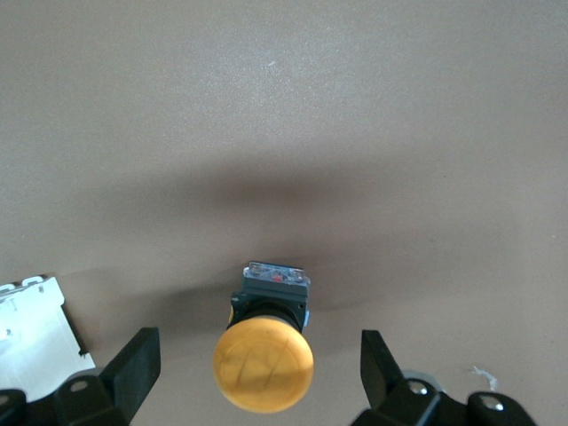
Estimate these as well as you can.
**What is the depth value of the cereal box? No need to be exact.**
This image doesn't seem to have a cereal box in it.

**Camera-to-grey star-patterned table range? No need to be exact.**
The camera can't see the grey star-patterned table from here.

